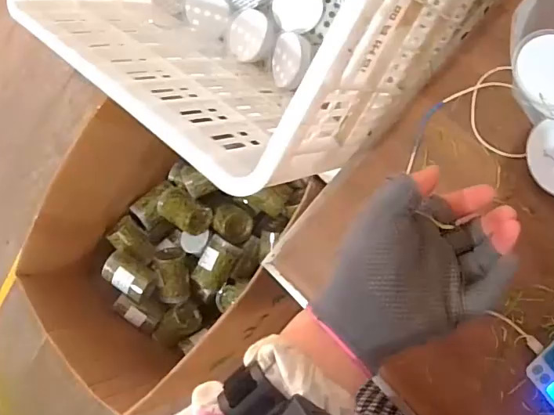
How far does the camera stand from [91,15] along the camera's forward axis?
0.682 meters

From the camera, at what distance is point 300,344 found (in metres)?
0.287

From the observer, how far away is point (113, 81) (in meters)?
0.501

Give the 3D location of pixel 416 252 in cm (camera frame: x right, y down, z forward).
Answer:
(9.3, 2.7, 31.2)

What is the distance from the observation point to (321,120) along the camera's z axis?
17.45 inches

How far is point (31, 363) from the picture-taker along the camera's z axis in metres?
1.740

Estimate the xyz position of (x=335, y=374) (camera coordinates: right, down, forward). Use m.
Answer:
(0.037, 0.101, 0.282)

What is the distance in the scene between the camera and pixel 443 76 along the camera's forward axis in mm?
502

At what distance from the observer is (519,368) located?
43.1cm

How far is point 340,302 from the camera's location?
292mm

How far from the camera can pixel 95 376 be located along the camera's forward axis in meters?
0.942

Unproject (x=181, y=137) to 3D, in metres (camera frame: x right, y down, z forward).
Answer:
(-0.089, -0.069, 0.453)
